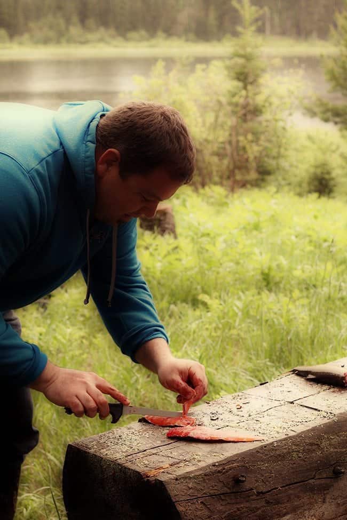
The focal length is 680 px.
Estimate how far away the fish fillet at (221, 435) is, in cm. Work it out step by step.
Edge pixels: (168, 430), (264, 439)
Real size: about 29.9 cm
Apparent size = sqrt((264 - 168)^2 + (439 - 430)^2) = 96 px
Depth = focal length * real size / apparent size = 680 * 29.9 / 96 = 211.8 cm
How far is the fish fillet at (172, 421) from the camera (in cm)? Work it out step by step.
Edge pixels: (146, 421), (195, 421)
Real size: about 16.1 cm
Apparent size = 195 - 146 = 49 px
Depth = focal length * real size / apparent size = 680 * 16.1 / 49 = 223.4 cm
